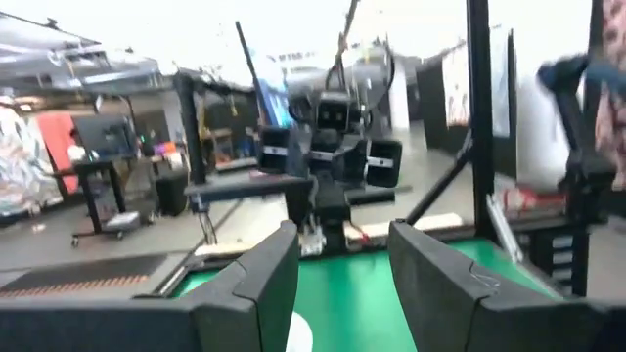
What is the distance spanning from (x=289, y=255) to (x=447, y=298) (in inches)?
1.53

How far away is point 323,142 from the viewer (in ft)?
1.396

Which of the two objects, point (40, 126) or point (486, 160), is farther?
point (40, 126)

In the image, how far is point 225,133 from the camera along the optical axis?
5194 mm

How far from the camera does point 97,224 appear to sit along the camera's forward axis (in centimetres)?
405.9

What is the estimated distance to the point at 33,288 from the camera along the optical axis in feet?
9.270

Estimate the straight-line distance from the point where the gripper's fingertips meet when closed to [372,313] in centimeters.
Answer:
48.6

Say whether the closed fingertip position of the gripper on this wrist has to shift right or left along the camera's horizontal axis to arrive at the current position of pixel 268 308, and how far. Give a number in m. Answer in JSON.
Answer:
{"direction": "left", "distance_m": 0.020}

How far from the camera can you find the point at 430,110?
16.201 feet

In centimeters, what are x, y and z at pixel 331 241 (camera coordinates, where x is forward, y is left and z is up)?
(76.5, -3.7, -14.9)

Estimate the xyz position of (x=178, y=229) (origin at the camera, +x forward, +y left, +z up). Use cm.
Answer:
(389.2, 169.3, -61.8)

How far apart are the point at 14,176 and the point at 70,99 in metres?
1.481

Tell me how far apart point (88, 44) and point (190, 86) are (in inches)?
204.05

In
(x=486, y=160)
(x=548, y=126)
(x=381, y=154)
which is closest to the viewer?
(x=381, y=154)

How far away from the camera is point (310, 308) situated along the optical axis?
0.576 meters

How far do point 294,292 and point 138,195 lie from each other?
554.7 centimetres

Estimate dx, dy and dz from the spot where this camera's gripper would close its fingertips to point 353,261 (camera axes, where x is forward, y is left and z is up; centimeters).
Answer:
(61.9, -7.7, -17.0)

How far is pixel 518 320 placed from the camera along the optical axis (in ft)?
0.155

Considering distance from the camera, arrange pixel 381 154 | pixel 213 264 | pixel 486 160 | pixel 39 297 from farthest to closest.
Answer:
1. pixel 39 297
2. pixel 213 264
3. pixel 486 160
4. pixel 381 154

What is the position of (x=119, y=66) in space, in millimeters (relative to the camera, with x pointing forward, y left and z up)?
(5045, 3152, 1805)

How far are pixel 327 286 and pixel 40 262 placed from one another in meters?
4.155

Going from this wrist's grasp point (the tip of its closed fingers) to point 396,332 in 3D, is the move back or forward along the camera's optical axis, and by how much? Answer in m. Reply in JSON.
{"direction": "forward", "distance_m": 0.374}

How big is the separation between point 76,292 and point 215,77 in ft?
8.327

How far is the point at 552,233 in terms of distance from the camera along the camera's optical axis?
0.729m

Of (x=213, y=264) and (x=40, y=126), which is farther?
(x=40, y=126)

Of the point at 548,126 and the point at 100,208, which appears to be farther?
the point at 100,208

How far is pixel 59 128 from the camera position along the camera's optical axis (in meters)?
5.154
